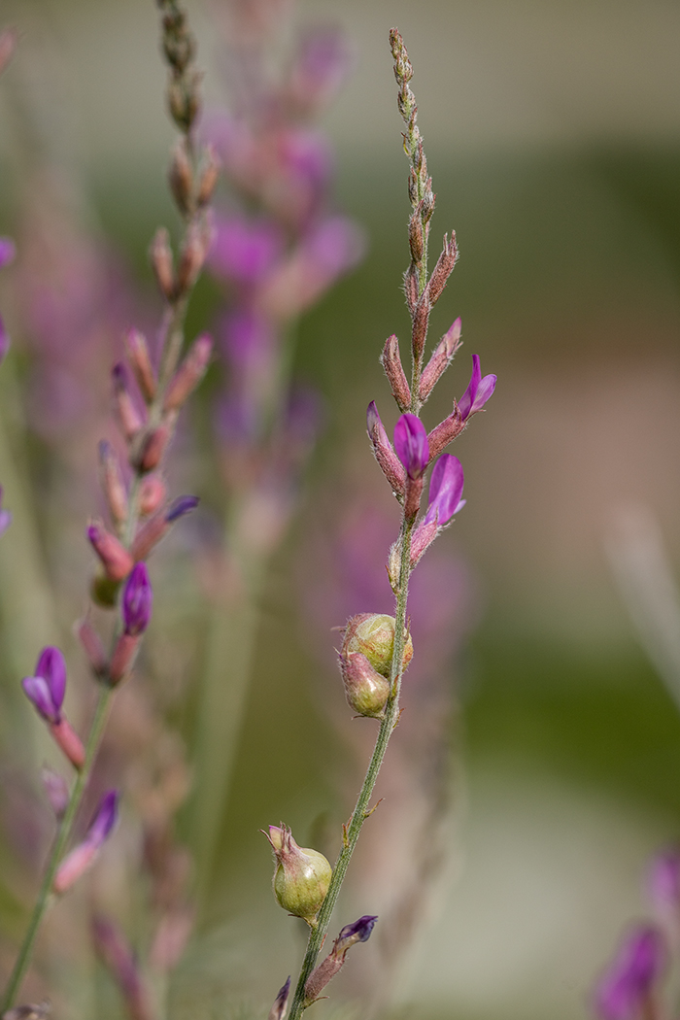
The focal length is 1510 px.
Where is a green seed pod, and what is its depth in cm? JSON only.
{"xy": [299, 875], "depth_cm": 16.2}
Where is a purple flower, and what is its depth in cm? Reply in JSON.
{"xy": [47, 685], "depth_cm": 18.7}
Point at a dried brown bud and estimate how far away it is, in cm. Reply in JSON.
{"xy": [439, 359], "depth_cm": 17.0}
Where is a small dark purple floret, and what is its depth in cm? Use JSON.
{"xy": [137, 599], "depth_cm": 18.5}
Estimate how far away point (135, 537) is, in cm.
19.7
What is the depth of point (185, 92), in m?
0.19
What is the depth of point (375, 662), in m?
0.16
